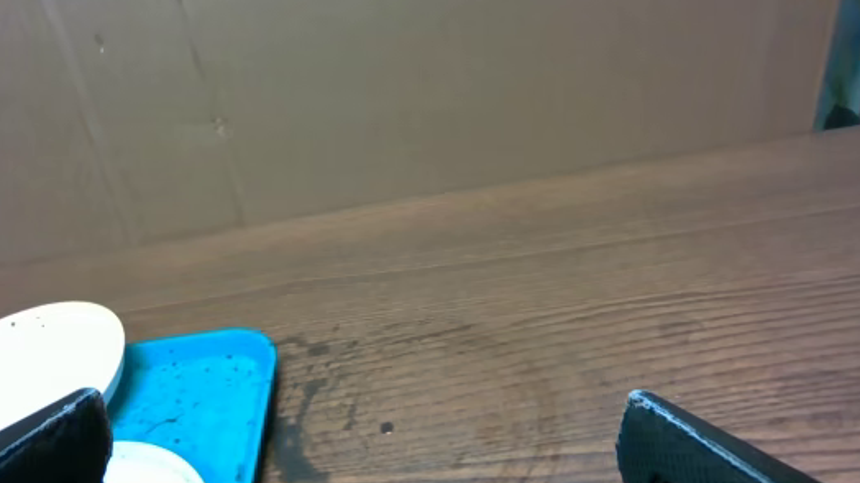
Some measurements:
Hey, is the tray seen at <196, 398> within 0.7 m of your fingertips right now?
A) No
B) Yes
B)
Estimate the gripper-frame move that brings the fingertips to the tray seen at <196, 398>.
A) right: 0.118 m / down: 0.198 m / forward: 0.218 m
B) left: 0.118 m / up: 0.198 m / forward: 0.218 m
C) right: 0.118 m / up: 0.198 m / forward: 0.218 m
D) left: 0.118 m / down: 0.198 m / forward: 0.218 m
D)
